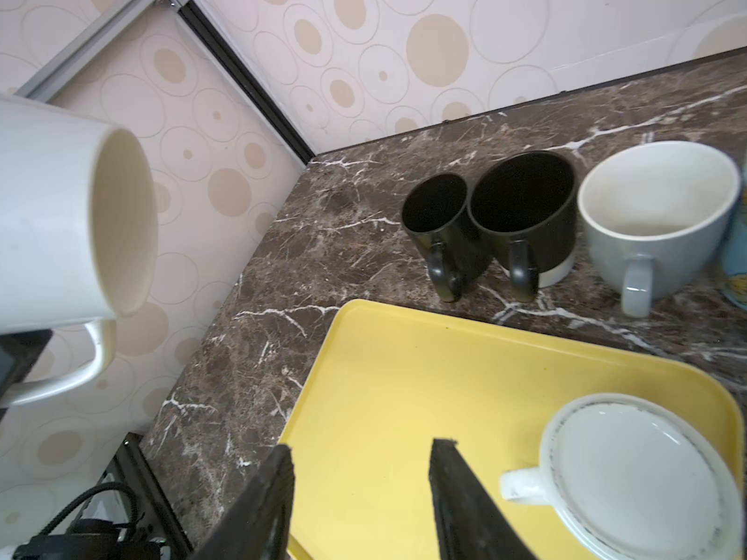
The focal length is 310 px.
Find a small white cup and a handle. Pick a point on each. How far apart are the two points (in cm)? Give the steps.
Small white cup: pixel (636, 482), depth ≈ 16.2 cm
Handle: pixel (523, 268), depth ≈ 25.5 cm
Difference across the image ≈ 10.7 cm
Depth difference = 25.5 - 16.2 = 9.3 cm
Distance = √(difference across the image² + depth difference²) = √(10.7² + 9.3²) = 14.2 cm
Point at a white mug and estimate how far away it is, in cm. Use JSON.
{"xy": [658, 197], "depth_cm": 23.9}
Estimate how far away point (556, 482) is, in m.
0.179
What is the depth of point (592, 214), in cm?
23.8
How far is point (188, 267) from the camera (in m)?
0.696
